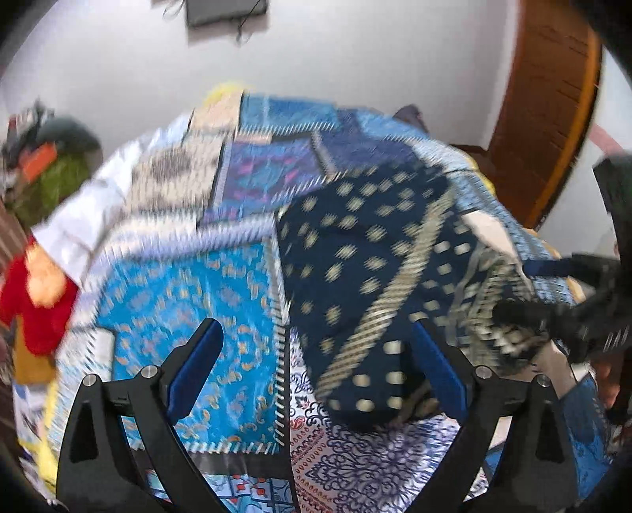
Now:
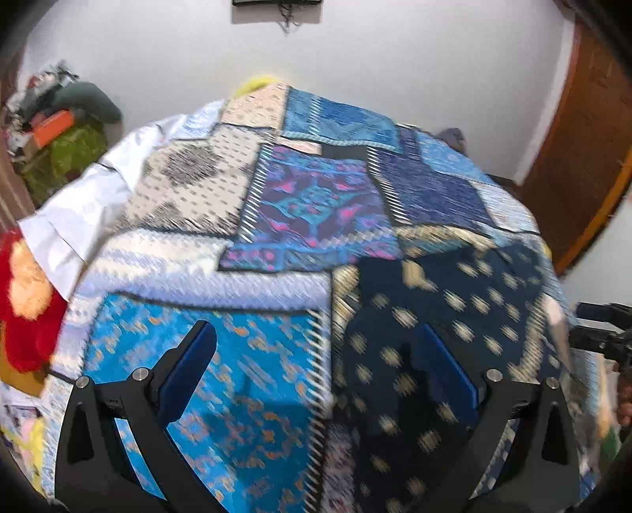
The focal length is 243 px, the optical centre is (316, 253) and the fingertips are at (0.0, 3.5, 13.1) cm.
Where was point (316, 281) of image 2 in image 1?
[267, 218]
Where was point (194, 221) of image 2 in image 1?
[177, 202]
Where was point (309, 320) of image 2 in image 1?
[264, 246]
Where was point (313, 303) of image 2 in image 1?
[266, 233]
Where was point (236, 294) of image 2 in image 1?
[211, 240]
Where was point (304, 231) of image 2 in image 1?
[259, 194]
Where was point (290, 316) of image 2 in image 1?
[250, 245]
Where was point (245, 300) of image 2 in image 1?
[217, 242]
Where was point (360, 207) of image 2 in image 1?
[300, 170]
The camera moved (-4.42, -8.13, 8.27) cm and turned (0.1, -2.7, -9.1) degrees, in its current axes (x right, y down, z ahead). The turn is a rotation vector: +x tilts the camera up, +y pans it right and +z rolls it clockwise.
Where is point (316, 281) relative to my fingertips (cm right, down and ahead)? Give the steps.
Same point in image 1: (267, 218)
Lens distortion: small
Corrected for the turn = (267, 218) rotated by (-0.1, 2.7, 9.1) degrees = (285, 212)
Shift in y = 212 - 281 = -69 px
Pixels from centre = 212 - 253 = -41 px
Depth = (focal length * move down - pixels from centre * move ahead) / shift = (243 * (-8.13) - (-41) * 8.27) / (-69) = (-1975.59 - (-339.07)) / (-69) = -1636.52 / (-69) = 23.7 cm
Right of the camera = (x - centre x) * depth / focal length = (316 - 316) * 23.7 / 243 = 0.0 cm
Down from the camera = (y - centre y) * depth / focal length = (281 - 253) * 23.7 / 243 = 2.7 cm
From the fingertips = (right, down, depth) - fingertips = (0.0, 2.7, 23.7) - (0.0, 3.5, 13.1) = (0.0, -0.8, 10.6) cm
Would closing now pinch that exact spot? no
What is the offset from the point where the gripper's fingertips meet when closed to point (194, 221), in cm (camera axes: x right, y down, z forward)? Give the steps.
Same point in image 1: (177, 202)
Lens distortion: too large to triangulate
Estimated depth: about 29.9 cm
Right of the camera: about -16.7 cm
Down from the camera: about -4.5 cm
From the fingertips = (right, down, depth) - fingertips = (-16.7, -4.5, 29.9) - (0.0, 3.5, 13.1) = (-16.7, -8.0, 16.8) cm
Would closing now pinch that exact spot? no
